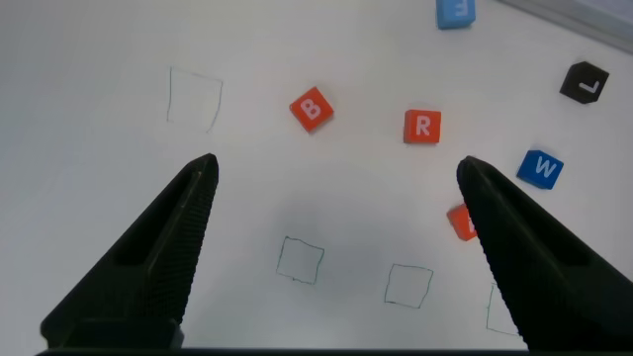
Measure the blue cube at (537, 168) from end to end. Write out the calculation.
Actual size ≈ 3.5 cm
Edge pixels: (523, 161), (557, 178)
Size in the image = √((557 - 523)² + (178 - 161)²) = 38 px
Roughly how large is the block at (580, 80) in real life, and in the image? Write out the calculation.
Actual size ≈ 3.4 cm
Edge pixels: (566, 74), (600, 90)
Size in the image = √((600 - 566)² + (90 - 74)²) = 38 px
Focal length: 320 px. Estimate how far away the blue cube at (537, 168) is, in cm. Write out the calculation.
Depth = focal length × actual size / size in the image = 320 × 3.5 / 38 = 29.5 cm
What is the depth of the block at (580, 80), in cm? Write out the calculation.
Depth = focal length × actual size / size in the image = 320 × 3.4 / 38 = 28.6 cm
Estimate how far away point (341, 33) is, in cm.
30.3
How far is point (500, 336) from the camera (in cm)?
32.5
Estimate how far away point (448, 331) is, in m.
0.321
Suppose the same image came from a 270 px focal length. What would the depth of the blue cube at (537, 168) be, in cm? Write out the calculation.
Depth = focal length × actual size / size in the image = 270 × 3.5 / 38 = 24.9 cm
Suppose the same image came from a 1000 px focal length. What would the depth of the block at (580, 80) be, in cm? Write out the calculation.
Depth = focal length × actual size / size in the image = 1000 × 3.4 / 38 = 89.5 cm
